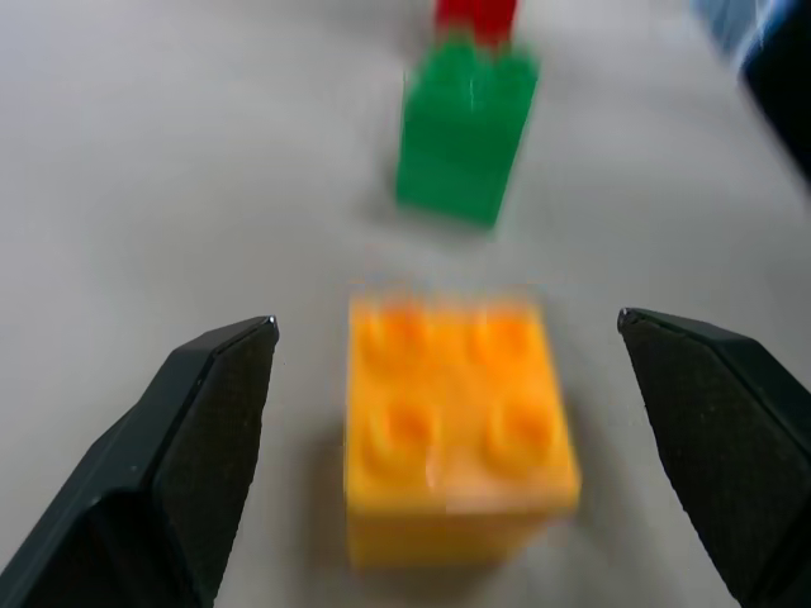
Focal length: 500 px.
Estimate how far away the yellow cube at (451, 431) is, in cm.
7.7
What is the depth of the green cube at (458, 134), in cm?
13.3
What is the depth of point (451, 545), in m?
0.09
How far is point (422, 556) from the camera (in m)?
0.09
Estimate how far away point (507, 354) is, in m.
0.09
